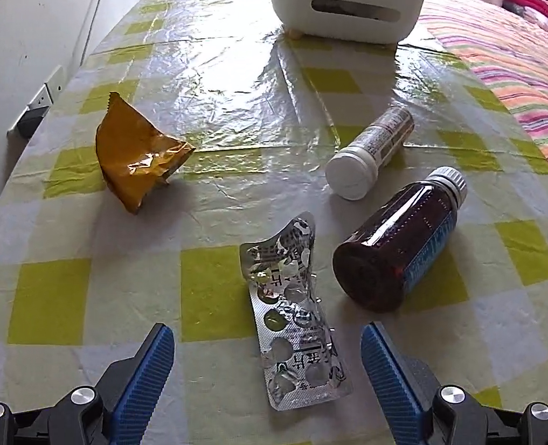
**Along the viewing direction, how far away is the crumpled orange wrapper at (135, 157) (centimetres)? Tell me briefly.**
I'd estimate 20 cm.

**Give the 3D distance separating the white pill tube at (369, 153) and the surface at (205, 351). I need it in centimetres. Tell me briefly.**
15 cm or so.

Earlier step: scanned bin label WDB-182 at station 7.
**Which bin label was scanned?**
WDB-182

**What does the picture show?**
A robot gripper is over a table with a checked cover, on which several small items lie, including a dark bottle, a white-capped tube, a silver blister pack and a shiny orange wrapper.

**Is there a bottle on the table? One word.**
Yes

**The white pill tube at (369, 153) or the surface at (120, 84): which one is nearer the camera? Tell me briefly.**
That's the white pill tube at (369, 153).

**Compute the depth of the point at (346, 1) in camera coordinates. I need it in centimetres. Tell me briefly.**
Its depth is about 34 cm.

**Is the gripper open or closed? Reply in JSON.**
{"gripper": "open"}

